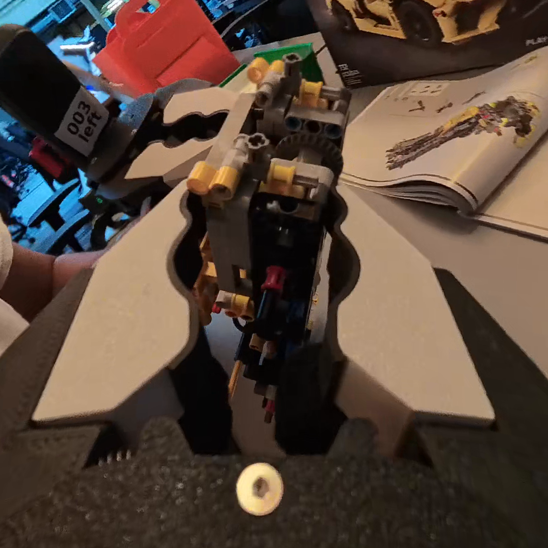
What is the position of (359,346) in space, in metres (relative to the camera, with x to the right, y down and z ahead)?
(0.016, 0.013, 0.076)

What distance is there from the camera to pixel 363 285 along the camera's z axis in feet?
0.291

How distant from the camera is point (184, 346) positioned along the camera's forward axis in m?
0.075

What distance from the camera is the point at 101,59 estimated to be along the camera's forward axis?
997mm

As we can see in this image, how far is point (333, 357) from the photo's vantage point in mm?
75

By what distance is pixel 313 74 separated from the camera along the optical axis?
0.584 metres

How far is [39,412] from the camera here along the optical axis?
2.56 inches

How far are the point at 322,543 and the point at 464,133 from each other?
379 millimetres

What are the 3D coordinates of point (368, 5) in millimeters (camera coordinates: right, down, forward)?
(128, -365, 476)

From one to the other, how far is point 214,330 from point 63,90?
0.276 m

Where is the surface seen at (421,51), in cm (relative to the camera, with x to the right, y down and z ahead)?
(19.8, -30.1, 48.2)

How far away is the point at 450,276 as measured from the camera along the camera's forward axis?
0.301 feet

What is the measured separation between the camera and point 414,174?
354 millimetres

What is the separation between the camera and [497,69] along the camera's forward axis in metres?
0.402

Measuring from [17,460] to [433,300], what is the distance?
8.0 cm
